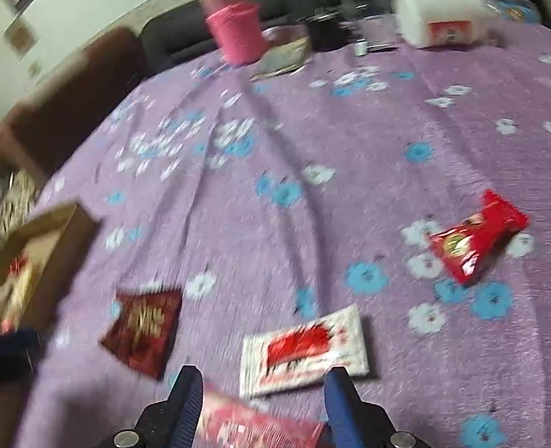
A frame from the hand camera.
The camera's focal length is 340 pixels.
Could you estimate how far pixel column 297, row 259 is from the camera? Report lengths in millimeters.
224

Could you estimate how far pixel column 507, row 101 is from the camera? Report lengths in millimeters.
263

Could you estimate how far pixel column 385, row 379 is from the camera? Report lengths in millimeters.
154

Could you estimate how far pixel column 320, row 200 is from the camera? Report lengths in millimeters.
255

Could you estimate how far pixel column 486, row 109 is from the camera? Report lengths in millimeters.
264

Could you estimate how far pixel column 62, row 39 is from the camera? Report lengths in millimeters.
1728

